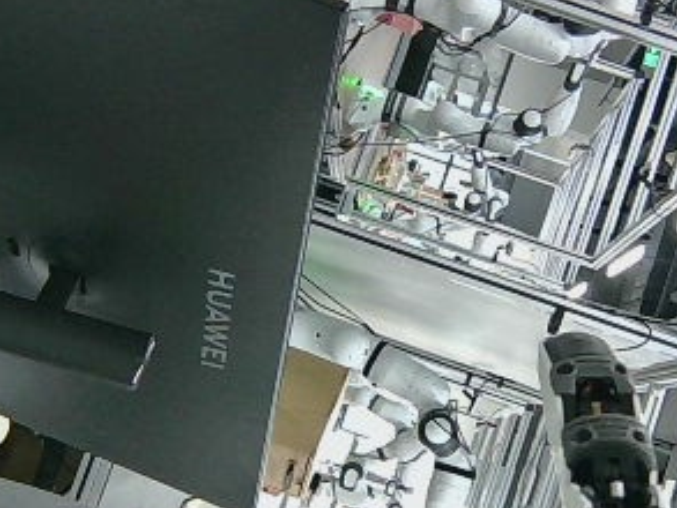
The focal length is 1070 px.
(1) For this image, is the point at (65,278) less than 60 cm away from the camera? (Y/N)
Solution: N
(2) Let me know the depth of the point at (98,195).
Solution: about 71.6 cm
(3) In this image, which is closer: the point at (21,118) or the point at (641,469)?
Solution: the point at (641,469)
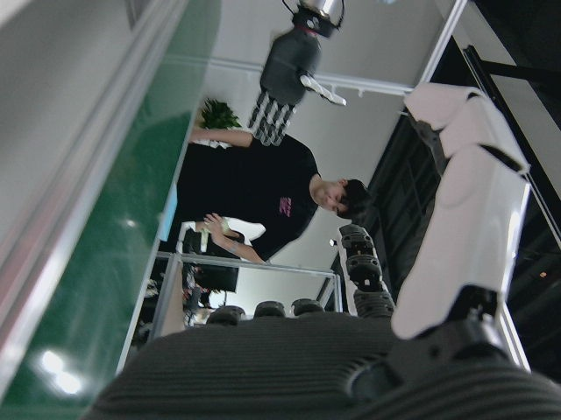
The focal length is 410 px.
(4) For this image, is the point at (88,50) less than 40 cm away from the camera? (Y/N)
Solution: N
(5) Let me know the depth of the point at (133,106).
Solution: about 42.7 cm
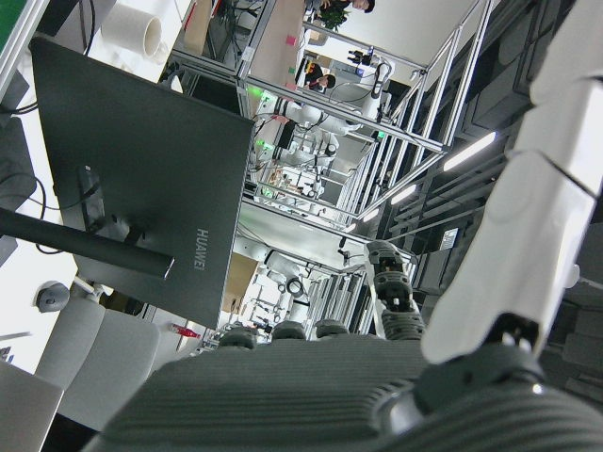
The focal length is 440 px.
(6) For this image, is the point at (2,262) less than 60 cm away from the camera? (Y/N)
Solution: N
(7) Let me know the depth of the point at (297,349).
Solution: about 10.7 cm
